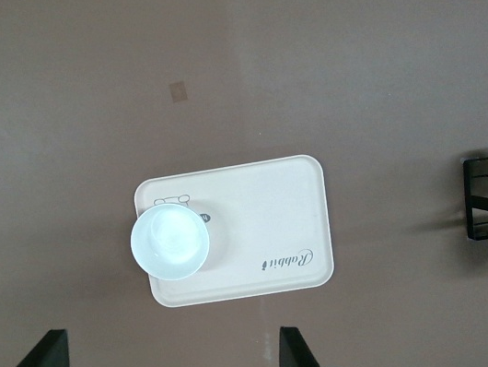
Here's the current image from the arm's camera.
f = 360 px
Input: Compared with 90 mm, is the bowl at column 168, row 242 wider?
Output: Yep.
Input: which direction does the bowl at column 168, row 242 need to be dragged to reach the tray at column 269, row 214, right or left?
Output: right
